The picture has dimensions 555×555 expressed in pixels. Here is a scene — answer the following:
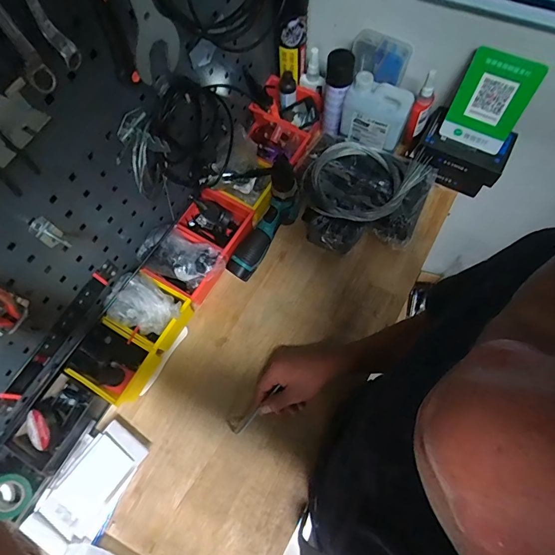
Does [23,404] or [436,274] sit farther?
[436,274]

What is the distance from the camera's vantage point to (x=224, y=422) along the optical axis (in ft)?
2.21

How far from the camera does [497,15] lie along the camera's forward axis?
574 mm

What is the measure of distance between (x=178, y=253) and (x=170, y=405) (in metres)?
0.27

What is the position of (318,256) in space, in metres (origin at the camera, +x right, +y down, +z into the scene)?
(0.080, -0.041, 0.770)

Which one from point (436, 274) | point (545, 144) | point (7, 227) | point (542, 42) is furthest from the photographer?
point (436, 274)

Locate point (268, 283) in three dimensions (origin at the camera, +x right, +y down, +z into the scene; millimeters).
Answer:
(-17, 12, 759)

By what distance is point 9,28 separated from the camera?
0.34m

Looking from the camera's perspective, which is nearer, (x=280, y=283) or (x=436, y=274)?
(x=280, y=283)

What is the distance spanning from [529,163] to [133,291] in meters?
0.76

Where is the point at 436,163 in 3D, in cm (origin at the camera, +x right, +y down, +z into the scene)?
(30.1, -21.6, 74.6)

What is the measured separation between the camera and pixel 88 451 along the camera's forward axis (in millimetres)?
637

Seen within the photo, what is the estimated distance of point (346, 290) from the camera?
2.446 feet

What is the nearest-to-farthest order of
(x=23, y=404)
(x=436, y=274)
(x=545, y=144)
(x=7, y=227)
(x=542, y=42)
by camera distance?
1. (x=7, y=227)
2. (x=542, y=42)
3. (x=23, y=404)
4. (x=545, y=144)
5. (x=436, y=274)

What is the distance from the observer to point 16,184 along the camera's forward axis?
1.450 feet

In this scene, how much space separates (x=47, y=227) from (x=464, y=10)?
67.4cm

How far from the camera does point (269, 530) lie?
24.25 inches

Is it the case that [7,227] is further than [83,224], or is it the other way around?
[83,224]

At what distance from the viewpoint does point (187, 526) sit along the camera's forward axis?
0.62 m

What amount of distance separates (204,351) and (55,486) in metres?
0.30

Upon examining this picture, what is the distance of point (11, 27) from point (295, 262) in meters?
0.54

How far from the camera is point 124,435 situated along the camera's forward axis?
650 millimetres

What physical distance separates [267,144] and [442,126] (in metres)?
0.33
